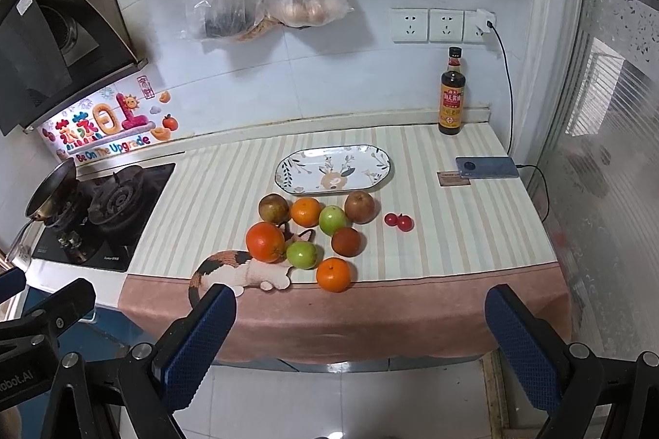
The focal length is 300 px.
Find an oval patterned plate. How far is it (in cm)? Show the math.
Location: (352, 167)
Edge pixels: (274, 175), (390, 165)
Apparent size = sqrt((390 - 274)^2 + (175 - 165)^2) = 116 px
Physical size: about 28.1 cm
Depth = focal length * physical size / apparent size = 300 * 28.1 / 116 = 72.7 cm
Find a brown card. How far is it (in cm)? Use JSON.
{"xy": [447, 178], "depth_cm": 68.9}
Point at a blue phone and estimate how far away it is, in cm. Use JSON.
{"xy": [487, 165], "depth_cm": 70.0}
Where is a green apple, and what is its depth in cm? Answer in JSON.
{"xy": [301, 252], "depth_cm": 54.0}
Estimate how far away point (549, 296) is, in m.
0.472
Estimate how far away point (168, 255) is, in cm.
60.2
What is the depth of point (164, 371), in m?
0.060
